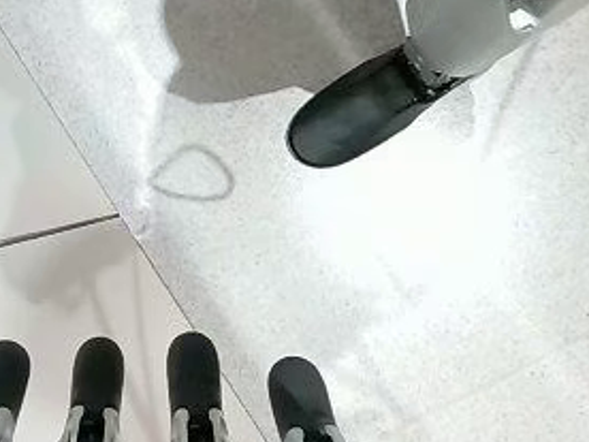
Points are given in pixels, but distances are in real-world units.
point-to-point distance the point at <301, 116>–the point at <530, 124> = 18.2cm
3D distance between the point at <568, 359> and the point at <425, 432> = 12.9cm
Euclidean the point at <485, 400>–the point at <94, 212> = 37.1cm
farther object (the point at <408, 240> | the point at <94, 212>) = the point at <408, 240>
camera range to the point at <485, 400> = 62.7cm
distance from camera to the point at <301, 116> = 58.8cm
